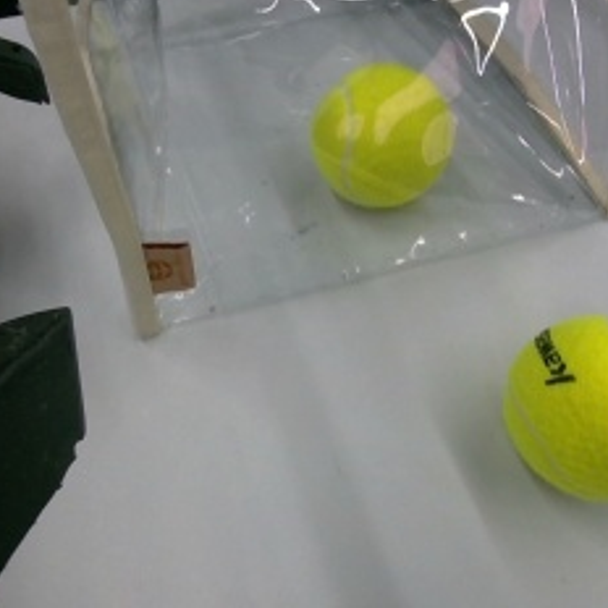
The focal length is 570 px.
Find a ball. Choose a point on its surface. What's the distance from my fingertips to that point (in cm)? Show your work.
Where the fingertips would meet: at (353, 326), depth ~ 11.2 cm
Ball: at (583, 407), depth ~ 18.3 cm
Forward = object depth - fingertip depth = 18.3 - 11.2 = 7.1 cm
Right of the fingertips ~ 8.0 cm
Down from the fingertips ~ 3.1 cm
Straight-line distance = sqrt(forward**2 + right**2 + down**2) = sqrt(7.1**2 + 8.0**2 + 3.1**2) = 11.1 cm
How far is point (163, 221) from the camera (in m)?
0.288
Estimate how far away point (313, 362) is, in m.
0.250
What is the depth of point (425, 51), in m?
0.359
